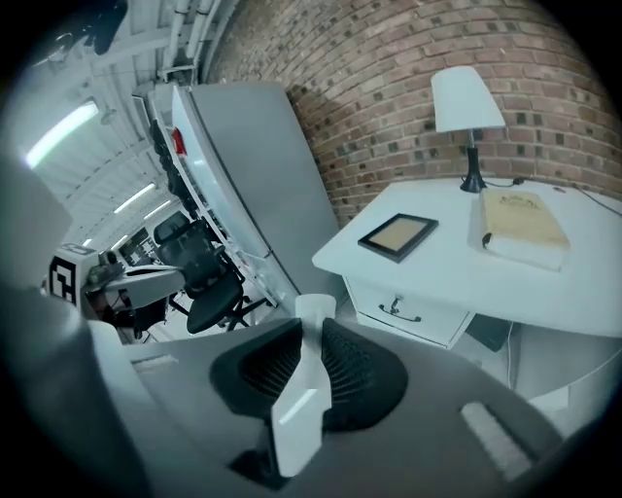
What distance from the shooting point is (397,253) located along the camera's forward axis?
0.802 ft

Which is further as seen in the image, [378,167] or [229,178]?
[378,167]

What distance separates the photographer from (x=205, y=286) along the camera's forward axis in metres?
1.147

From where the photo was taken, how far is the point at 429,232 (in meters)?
0.253

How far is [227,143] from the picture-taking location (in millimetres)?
454

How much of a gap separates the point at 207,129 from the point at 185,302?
95.92 inches

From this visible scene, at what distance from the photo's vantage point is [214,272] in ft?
3.865

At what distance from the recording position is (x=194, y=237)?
3.532 feet

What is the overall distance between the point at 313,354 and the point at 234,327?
147.8cm

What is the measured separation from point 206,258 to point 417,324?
58.15 inches

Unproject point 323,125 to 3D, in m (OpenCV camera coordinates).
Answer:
(0.049, -0.648, 0.647)

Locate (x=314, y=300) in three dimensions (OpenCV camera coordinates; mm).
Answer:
(0, 40, 110)

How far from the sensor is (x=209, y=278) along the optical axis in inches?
45.65

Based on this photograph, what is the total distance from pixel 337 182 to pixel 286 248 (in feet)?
1.641

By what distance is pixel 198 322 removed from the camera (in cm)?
81.2

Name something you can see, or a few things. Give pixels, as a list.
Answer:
- white desk [457,276]

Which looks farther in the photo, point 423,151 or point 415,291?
point 423,151

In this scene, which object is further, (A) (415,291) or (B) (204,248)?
(B) (204,248)
